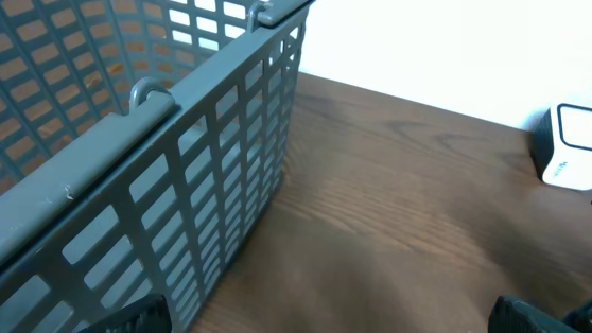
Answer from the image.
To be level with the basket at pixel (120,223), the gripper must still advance 5.8 cm.
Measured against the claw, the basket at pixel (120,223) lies left.
